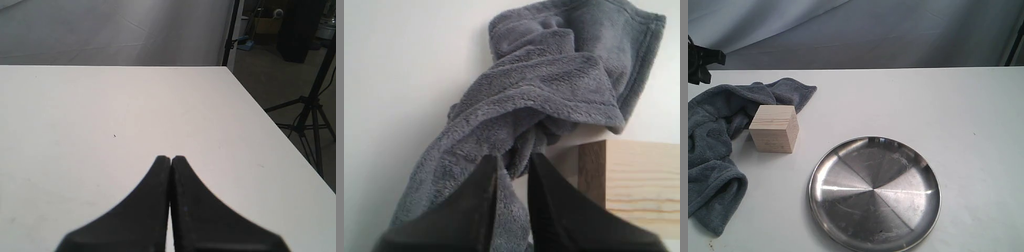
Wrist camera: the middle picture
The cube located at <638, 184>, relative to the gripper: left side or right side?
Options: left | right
right
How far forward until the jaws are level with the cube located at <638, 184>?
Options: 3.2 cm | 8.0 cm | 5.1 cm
8.0 cm
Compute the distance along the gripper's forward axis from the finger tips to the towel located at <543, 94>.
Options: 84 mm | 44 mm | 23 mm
84 mm
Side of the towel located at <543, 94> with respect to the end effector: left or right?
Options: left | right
right
